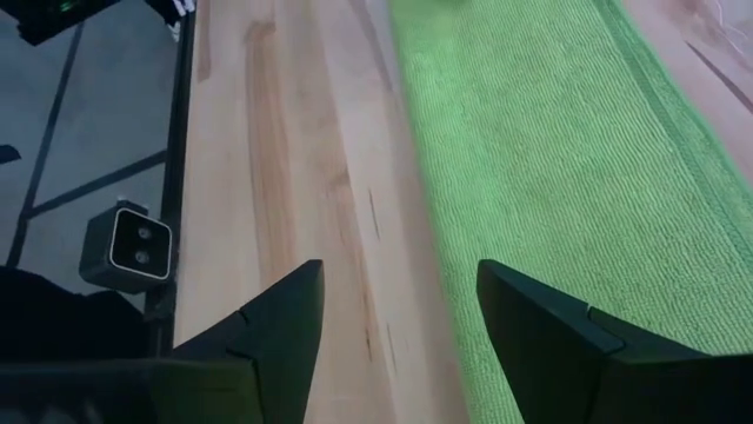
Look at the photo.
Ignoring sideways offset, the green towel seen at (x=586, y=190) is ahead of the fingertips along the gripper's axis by 103 mm.
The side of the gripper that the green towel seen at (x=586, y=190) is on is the right.
